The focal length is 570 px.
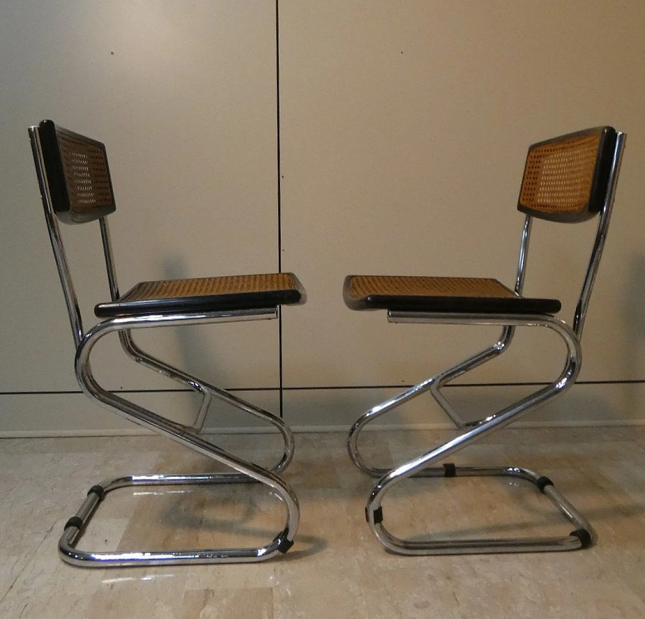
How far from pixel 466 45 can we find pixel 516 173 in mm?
359

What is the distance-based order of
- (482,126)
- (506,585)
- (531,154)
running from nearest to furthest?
(506,585) < (531,154) < (482,126)

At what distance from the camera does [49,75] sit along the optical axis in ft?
4.78

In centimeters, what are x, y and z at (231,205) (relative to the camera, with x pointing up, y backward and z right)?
(28, -154, -24)

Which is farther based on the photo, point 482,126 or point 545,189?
point 482,126

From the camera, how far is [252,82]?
58.4 inches

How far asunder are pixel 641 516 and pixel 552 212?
69 cm

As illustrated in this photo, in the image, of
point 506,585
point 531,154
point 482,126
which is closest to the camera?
point 506,585

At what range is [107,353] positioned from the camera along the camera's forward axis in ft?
5.32

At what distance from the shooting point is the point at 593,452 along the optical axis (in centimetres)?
156

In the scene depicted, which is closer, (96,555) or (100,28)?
(96,555)

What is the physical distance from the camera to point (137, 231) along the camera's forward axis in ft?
5.08

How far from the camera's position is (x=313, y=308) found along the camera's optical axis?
161cm

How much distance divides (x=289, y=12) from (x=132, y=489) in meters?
1.23

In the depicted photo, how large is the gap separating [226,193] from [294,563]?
93 cm

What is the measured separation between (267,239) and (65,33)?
716mm

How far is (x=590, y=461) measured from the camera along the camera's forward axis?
1.51 m

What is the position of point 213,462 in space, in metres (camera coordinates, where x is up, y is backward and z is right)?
(-0.40, -1.49, -0.28)

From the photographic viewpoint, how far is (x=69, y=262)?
155 centimetres

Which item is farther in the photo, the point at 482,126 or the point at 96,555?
the point at 482,126

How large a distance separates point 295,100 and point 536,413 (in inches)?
44.6

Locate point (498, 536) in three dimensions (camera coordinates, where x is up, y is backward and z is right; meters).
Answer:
(-0.46, -1.17, 0.36)

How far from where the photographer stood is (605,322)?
1.68 meters
